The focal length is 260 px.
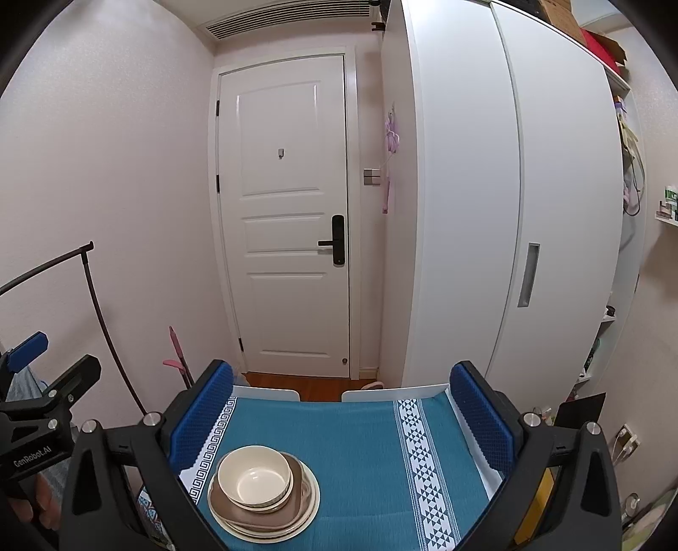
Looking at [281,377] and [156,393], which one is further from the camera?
[281,377]

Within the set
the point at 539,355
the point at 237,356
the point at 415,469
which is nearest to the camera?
the point at 415,469

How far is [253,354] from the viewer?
1.64 metres

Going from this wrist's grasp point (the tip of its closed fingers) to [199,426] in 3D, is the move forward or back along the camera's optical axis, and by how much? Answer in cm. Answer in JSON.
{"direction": "back", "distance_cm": 5.6}

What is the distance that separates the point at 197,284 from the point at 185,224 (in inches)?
12.15

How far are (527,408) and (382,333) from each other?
86.8 cm

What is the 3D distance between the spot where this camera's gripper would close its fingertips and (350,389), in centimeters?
155.4

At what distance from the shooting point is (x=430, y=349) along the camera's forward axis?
71.2 cm

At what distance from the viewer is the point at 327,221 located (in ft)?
4.27

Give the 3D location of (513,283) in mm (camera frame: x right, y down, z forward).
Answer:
(490, -17, 613)

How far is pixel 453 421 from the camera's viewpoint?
1.569 ft

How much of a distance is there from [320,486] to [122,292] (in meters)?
0.88

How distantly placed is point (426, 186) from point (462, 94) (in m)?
0.27

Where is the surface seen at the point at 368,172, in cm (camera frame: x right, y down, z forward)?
(14.5, -58.4, 119.7)

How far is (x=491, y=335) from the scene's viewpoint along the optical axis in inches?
26.92

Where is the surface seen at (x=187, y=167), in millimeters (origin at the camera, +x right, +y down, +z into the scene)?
(-738, -597, 1006)

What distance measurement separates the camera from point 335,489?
13.85 inches

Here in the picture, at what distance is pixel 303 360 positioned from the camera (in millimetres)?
1628

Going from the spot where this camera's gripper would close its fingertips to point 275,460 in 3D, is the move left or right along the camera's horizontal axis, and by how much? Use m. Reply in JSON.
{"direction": "left", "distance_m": 0.101}

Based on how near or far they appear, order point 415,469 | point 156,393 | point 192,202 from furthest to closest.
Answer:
point 192,202 → point 156,393 → point 415,469

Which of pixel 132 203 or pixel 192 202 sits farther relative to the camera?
pixel 192 202

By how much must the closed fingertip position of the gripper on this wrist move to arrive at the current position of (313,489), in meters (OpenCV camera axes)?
(-0.042, 0.278, 0.192)

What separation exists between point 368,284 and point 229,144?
109.9 cm

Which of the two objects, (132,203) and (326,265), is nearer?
(132,203)

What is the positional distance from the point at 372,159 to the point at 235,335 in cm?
131.5

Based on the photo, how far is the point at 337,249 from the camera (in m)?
1.34

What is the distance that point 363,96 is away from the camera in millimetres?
1044
